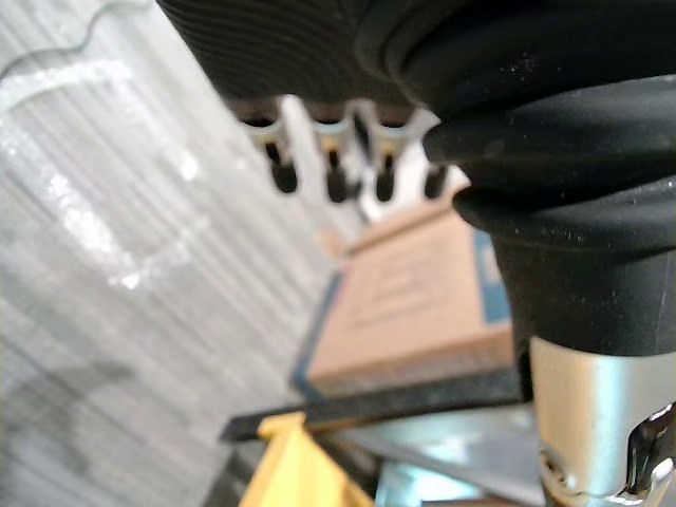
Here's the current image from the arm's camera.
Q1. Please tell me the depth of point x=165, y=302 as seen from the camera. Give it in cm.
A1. about 63.7 cm

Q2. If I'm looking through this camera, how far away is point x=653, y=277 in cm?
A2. about 6.3 cm

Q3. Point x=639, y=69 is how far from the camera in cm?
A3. about 4.8 cm

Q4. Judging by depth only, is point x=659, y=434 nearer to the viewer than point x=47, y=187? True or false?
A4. true

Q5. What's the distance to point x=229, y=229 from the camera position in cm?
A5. about 80.5 cm

